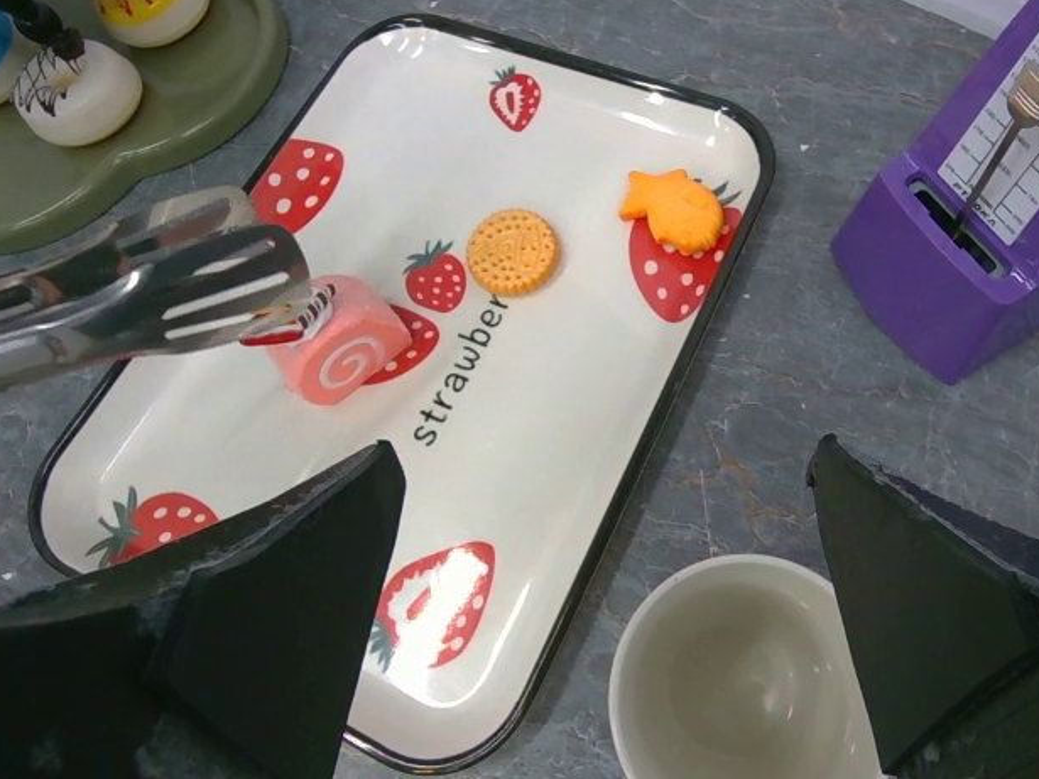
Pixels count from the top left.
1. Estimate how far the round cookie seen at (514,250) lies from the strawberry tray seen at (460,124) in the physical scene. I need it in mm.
Around 99 mm, point to point.
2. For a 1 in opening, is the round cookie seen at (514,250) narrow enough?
nope
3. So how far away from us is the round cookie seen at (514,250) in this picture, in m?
0.374 m from the camera.
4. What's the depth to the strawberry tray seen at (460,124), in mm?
Around 419 mm.
